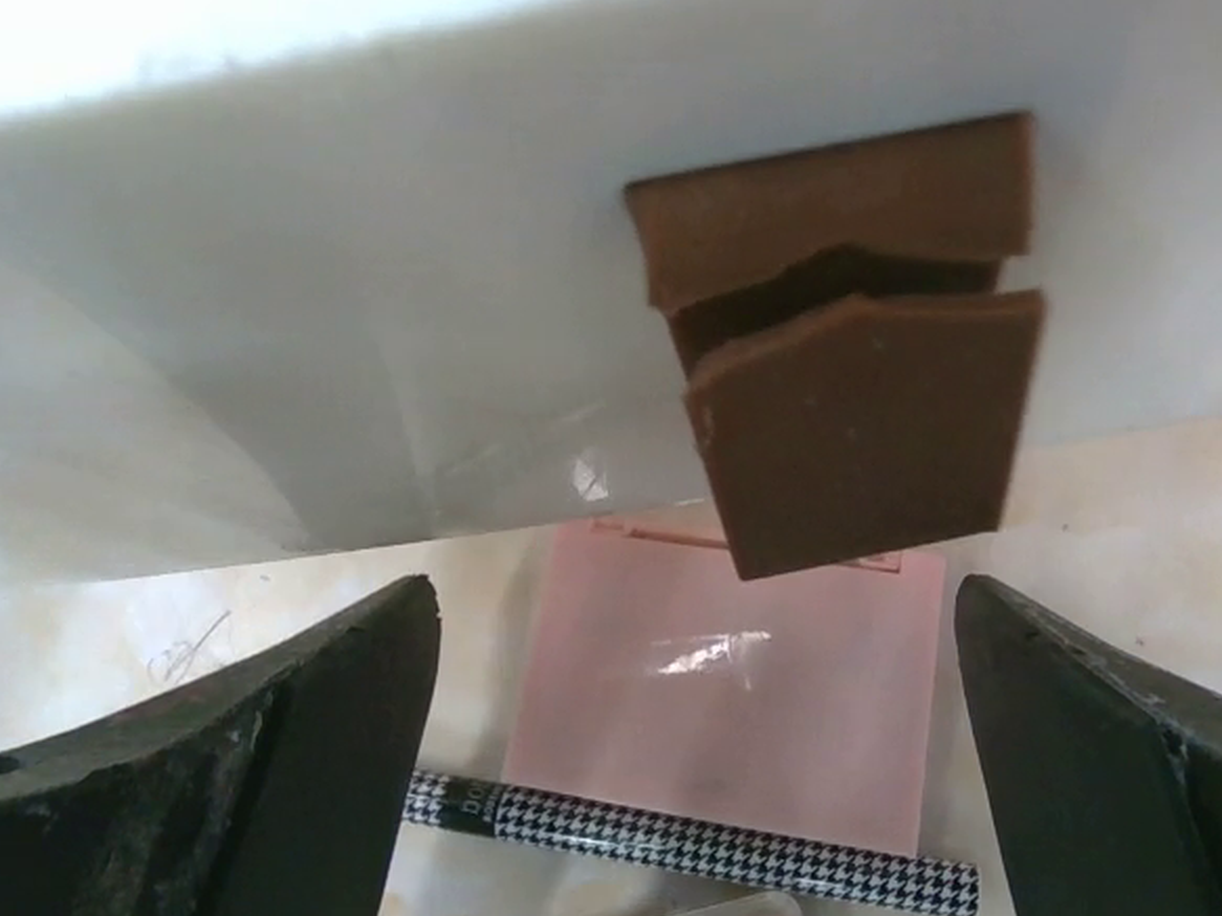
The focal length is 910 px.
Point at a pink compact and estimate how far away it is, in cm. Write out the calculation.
Location: (724, 690)
Endpoints: (528, 660), (930, 705)
Apparent span = sqrt((930 - 528)**2 + (705 - 660)**2) = 405 px
Physical span ~ 7.6 cm
Depth = focal length * physical span / apparent span = 910 * 7.6 / 405 = 17.1 cm
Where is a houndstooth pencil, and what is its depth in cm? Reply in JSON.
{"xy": [755, 858], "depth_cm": 15.7}
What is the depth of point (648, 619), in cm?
17.6
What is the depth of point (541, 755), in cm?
17.1
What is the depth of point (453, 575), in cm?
18.3
